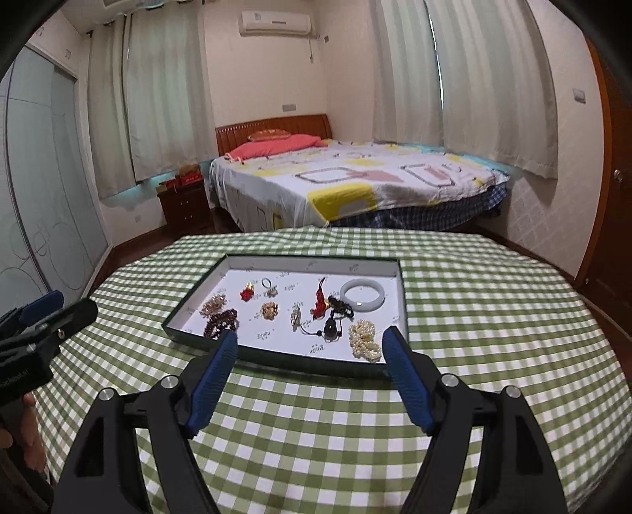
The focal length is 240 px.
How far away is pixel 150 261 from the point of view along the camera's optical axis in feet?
1.87

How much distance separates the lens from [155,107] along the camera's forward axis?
5.250ft

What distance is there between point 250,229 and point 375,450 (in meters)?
1.22

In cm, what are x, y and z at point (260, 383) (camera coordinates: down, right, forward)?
(13.0, -5.5, 25.7)

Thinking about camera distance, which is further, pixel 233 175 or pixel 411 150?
pixel 411 150

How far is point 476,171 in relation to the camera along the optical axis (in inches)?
42.02

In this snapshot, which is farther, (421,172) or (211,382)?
(421,172)

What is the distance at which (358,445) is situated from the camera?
7.17 inches

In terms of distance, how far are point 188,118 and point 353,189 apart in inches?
85.82

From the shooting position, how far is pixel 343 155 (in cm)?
139.9

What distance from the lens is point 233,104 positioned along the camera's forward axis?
2.06m

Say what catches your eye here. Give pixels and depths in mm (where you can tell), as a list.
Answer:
- red knot charm [319,303]: 348 mm
- pearl bracelet [364,335]
- ring [268,284]

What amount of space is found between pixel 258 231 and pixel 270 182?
0.34 m

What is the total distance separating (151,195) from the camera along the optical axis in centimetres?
204.8

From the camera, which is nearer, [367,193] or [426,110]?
[367,193]

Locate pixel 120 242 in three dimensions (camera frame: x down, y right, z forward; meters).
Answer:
(-0.311, -2.055, 2.063)

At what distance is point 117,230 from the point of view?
6.549 feet

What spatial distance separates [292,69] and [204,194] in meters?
1.84
